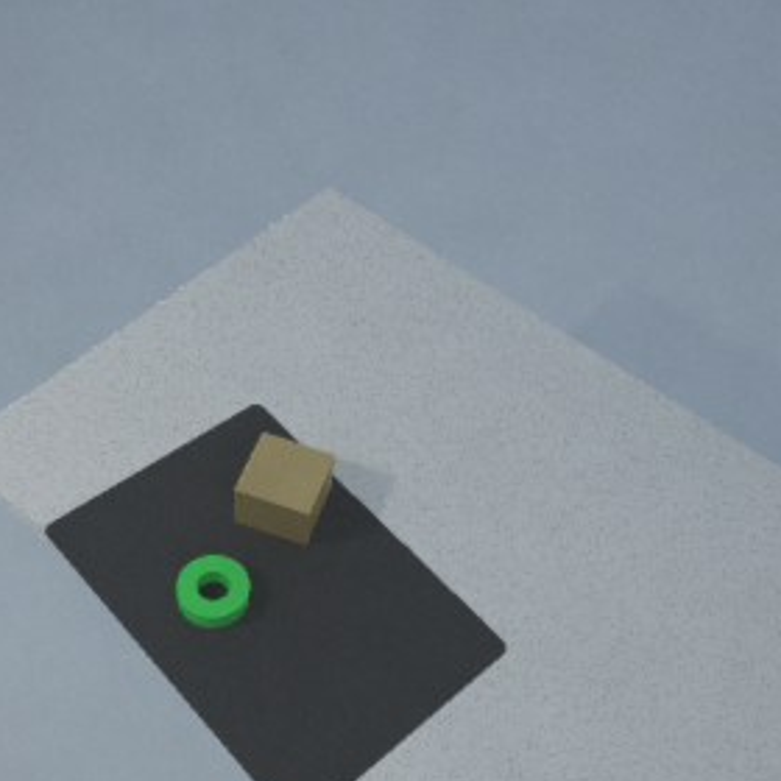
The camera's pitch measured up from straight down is 42 deg.
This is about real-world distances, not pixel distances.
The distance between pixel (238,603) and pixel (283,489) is 12.0 centimeters.
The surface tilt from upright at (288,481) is 90 deg.
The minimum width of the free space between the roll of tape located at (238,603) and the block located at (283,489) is 5.3 centimeters.
